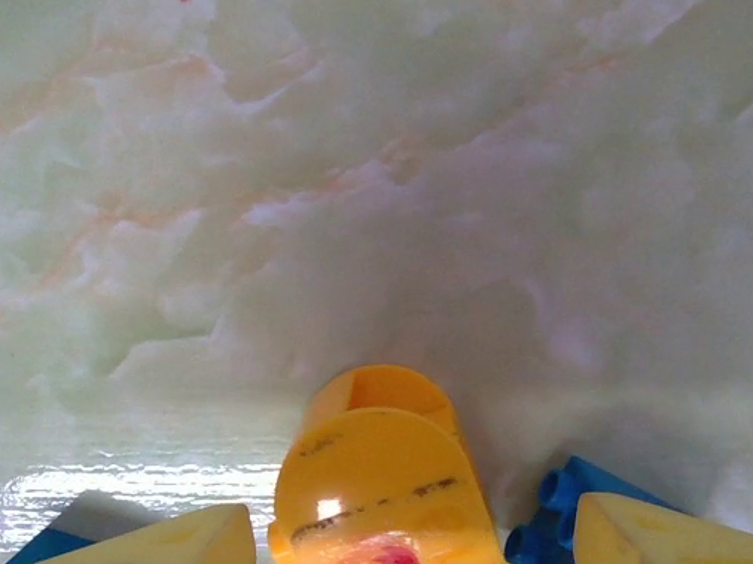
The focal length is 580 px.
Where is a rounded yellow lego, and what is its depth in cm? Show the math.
Pixel: (384, 527)
Edge pixels: (278, 563), (483, 493)
Size in the image = √((483 - 278)² + (563 - 493)²) = 217 px
Physical size ≈ 4.4 cm
Distance from the camera = focal length · physical size / size in the image = 580 · 4.4 / 217 = 11.8 cm
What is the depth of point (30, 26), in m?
0.125
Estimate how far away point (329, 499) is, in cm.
10.8
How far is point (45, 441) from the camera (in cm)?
13.9
